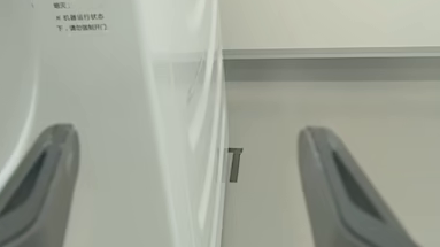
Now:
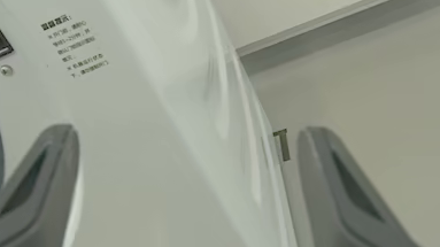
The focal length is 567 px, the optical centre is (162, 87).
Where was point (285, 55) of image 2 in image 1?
[253, 74]
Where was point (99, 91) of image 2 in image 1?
[83, 55]
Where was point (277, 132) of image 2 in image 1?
[232, 149]
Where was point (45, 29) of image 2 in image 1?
out of view
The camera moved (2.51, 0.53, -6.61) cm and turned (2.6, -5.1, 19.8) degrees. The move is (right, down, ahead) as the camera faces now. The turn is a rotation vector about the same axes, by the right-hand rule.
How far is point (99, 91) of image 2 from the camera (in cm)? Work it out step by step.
Same point in image 1: (83, 55)
Lens distortion: small
Corrected for the turn = (83, 55) rotated by (-2.6, 5.1, -19.8) degrees = (131, 100)
Shift in x = 131 - 99 = 32 px
Pixels from centre = 131 - 162 = -31 px
Depth = (focal length · move right - pixels from centre · move ahead) / shift = (567 · 2.51 - (-31) · (-6.61)) / 32 = (1423.17 - 204.91) / 32 = 1218.26 / 32 = 38.1 cm
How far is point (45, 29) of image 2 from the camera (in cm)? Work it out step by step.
Same point in image 1: out of view, so can't triangulate
Depth ≈ 34.9 cm
